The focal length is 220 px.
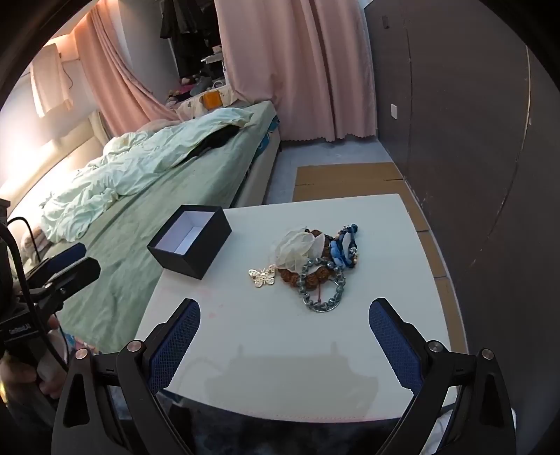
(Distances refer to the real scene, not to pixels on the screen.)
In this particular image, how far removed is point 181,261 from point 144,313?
0.125m

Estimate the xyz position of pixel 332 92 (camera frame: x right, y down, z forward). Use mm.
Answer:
(354, -1073, 1264)

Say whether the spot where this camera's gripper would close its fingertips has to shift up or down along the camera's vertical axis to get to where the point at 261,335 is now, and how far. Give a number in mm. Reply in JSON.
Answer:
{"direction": "down", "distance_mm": 78}

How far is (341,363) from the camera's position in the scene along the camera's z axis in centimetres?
19.9

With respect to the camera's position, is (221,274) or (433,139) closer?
(221,274)

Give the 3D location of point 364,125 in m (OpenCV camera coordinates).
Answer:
(0.630, -0.902, 1.417)

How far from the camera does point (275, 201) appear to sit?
1192 mm

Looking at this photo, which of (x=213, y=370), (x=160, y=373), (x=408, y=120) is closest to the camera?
(x=160, y=373)

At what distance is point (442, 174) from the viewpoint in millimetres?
654

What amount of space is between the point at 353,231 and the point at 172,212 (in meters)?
0.433

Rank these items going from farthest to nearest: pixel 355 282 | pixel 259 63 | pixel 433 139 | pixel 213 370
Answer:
1. pixel 259 63
2. pixel 433 139
3. pixel 355 282
4. pixel 213 370

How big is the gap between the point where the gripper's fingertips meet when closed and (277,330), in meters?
0.136

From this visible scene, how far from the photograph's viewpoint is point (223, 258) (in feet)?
1.142

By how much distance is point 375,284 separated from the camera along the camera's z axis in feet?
0.844

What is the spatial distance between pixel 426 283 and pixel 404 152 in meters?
1.102

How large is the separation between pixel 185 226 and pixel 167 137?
101.2 centimetres

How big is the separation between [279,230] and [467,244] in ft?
2.117

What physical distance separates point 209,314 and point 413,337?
0.266 metres

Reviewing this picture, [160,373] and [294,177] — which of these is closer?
[160,373]

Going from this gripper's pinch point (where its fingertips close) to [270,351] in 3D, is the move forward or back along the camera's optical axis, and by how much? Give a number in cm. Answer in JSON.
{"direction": "forward", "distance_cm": 9.7}

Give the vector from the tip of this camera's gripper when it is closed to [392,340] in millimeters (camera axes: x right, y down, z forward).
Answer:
(46, 6, -51)

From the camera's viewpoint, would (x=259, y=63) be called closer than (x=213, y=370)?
No

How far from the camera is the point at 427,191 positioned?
82.4cm

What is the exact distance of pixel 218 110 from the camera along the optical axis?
2.686ft

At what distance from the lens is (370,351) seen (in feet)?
0.658

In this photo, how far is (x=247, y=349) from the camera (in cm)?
23.3

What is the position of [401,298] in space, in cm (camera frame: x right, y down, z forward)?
(14.6, 7.1, 23.2)
